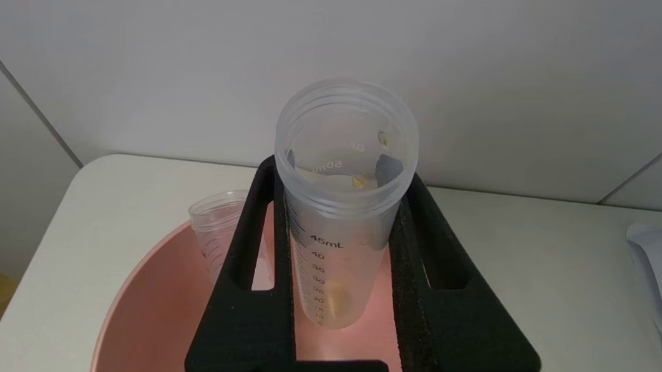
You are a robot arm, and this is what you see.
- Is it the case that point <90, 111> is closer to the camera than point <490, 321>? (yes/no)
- No.
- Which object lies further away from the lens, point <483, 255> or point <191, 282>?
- Point <483, 255>.
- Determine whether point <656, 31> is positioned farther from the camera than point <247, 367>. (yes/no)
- Yes.
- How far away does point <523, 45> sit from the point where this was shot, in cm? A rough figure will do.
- Roughly 19 cm.
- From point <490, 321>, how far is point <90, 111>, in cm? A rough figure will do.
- Roughly 27 cm.
